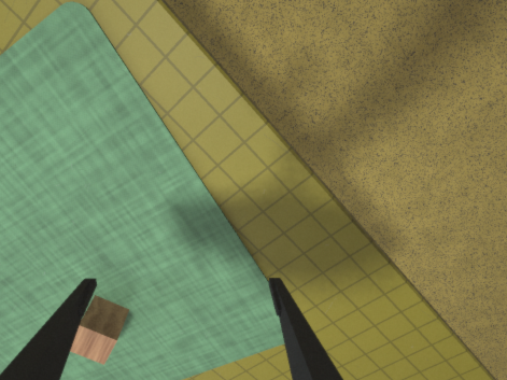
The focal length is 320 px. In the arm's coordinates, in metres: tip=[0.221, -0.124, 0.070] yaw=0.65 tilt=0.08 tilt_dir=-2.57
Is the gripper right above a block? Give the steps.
Block: at (99, 329)
Going straight down, the gripper lands at: (203, 182)
Error right in the image ≈ -0.086 m
Error up in the image ≈ -0.123 m
Image right, in the arm's axes = (cos(yaw), sin(yaw)) = (cos(0.65), sin(0.65)) = (0.796, 0.605)
Image up, in the arm's axes = (-sin(yaw), cos(yaw)) = (-0.605, 0.796)
Move = error right × image right + error up × image up = -0.086 × (0.796, 0.605) + (-0.123) × (-0.605, 0.796) = (0.006, -0.150) m
Target = tip + move = (0.221, -0.124) + (0.006, -0.150) = (0.227, -0.274) m
Length of the move = √(0.006² + (-0.150)²) = 0.150 m
Lined up (within 0.02 m)? 0.150 ≥ 0.02, so no
